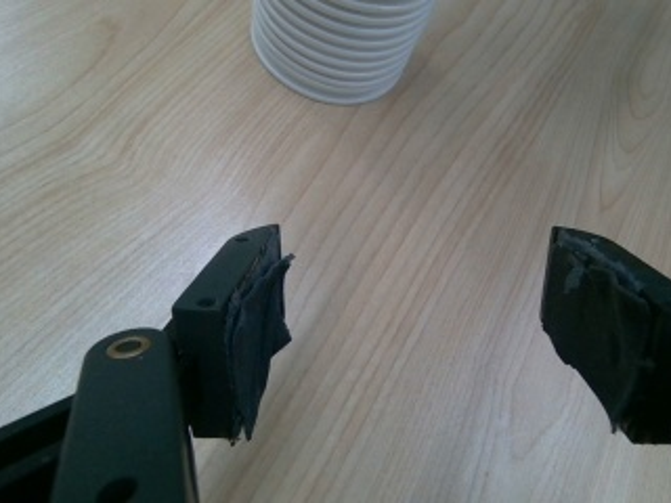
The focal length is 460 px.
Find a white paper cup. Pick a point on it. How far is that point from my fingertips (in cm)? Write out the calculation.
Where the fingertips would meet: at (409, 259), depth ≈ 11.2 cm
White paper cup: at (334, 45), depth ≈ 17.3 cm
Forward = object depth − fingertip depth = 17.3 − 11.2 = 6.1 cm
Right of the fingertips ≈ -2.3 cm
Down from the fingertips ≈ -8.1 cm
Total distance = √(forward² + right² + down²) = √(6.1² + (-2.3)² + (-8.1)²) = 10.4 cm
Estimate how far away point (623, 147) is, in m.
0.242
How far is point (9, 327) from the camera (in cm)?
13.3
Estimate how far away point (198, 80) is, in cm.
18.5
